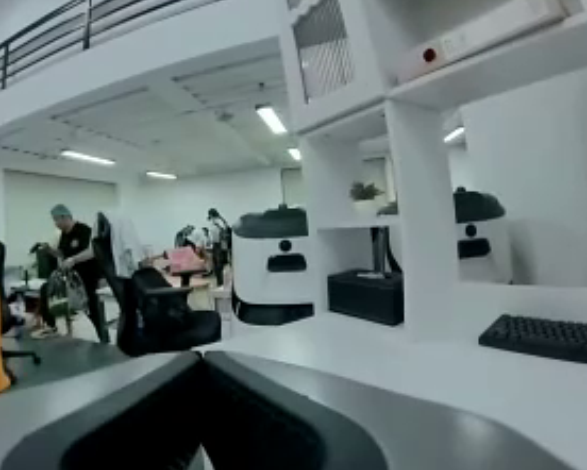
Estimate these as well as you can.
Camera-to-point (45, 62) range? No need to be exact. Roughly 2.6 metres from the viewpoint.
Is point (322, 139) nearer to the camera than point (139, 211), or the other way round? Point (322, 139) is in front.
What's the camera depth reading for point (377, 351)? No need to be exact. The camera is 0.6 metres from point (377, 351).
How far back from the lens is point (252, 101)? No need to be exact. 3.8 metres from the camera.
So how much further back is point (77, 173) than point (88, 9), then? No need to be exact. Point (77, 173) is 2.1 metres farther back.
